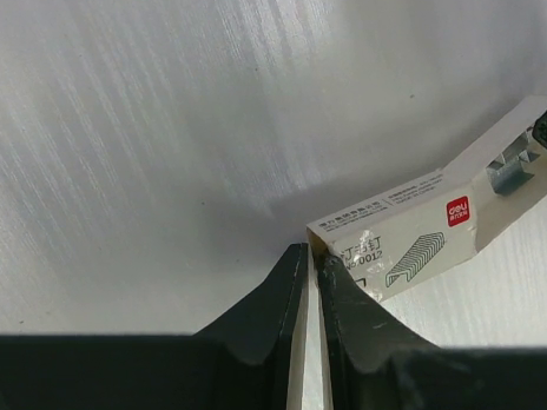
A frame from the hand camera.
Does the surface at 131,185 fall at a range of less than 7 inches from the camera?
Yes

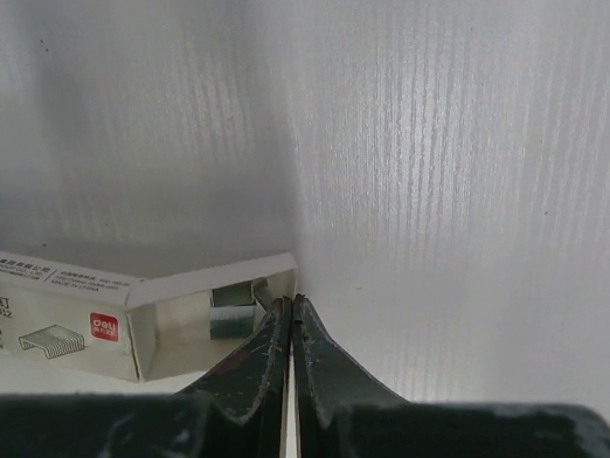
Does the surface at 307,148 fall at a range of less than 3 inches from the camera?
No

